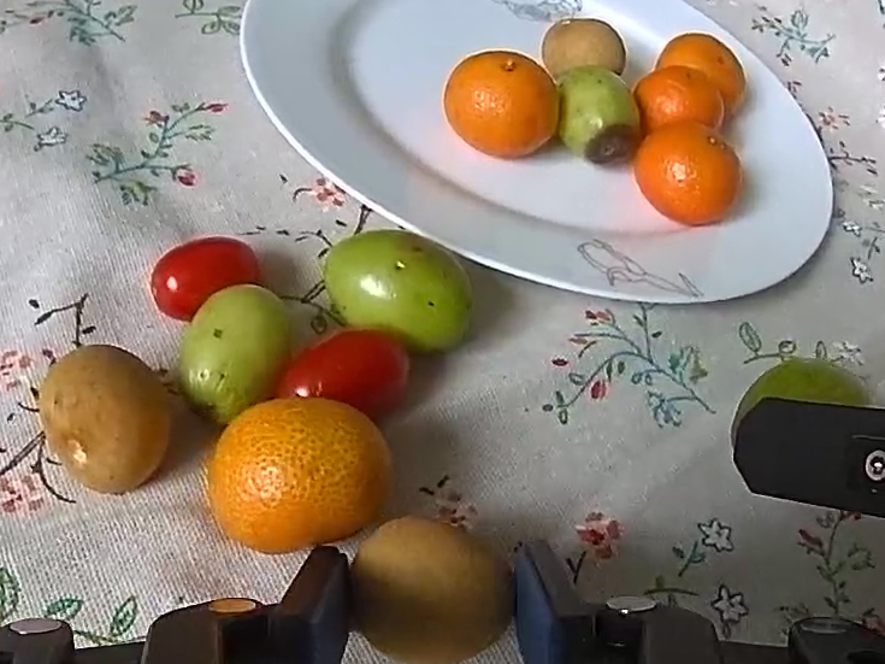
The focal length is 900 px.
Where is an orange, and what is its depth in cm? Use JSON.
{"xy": [300, 472], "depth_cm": 15.8}
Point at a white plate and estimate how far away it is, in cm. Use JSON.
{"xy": [360, 27], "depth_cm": 29.0}
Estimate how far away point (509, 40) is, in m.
0.31
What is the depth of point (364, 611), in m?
0.14
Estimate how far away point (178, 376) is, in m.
0.18
